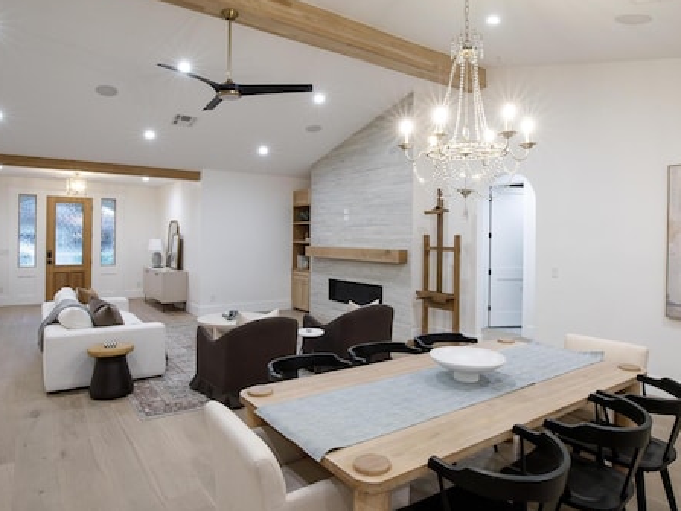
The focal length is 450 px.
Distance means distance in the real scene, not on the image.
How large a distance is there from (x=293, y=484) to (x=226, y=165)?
7.03m

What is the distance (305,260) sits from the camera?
9.33 metres

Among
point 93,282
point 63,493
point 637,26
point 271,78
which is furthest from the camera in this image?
point 93,282

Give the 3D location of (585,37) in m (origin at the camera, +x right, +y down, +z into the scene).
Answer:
(2.09, -1.86, 3.75)

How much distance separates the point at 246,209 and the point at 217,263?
46.0 inches

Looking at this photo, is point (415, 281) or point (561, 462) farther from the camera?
point (415, 281)

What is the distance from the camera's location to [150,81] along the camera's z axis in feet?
17.0

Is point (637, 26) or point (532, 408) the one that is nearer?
point (532, 408)

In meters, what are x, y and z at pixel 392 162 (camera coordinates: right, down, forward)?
(0.77, -1.39, 6.64)

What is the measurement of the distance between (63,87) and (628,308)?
21.3ft

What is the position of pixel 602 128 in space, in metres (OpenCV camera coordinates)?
(2.62, -1.27, 4.43)

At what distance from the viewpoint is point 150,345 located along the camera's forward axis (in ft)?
15.2

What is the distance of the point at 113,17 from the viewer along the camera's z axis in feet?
13.2

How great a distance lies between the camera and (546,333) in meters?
4.93

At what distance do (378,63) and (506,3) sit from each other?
58.7 inches

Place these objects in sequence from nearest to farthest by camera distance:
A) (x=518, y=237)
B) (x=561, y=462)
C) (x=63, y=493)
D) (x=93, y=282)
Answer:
(x=561, y=462) → (x=63, y=493) → (x=518, y=237) → (x=93, y=282)

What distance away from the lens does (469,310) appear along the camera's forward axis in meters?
5.72

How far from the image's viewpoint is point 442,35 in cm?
421

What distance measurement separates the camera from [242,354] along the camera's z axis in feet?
12.7

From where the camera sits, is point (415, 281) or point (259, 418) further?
point (415, 281)

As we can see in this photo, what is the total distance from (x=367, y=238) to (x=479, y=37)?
4595 mm

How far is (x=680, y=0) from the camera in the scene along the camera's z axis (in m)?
2.89

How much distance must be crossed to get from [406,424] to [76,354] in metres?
3.69
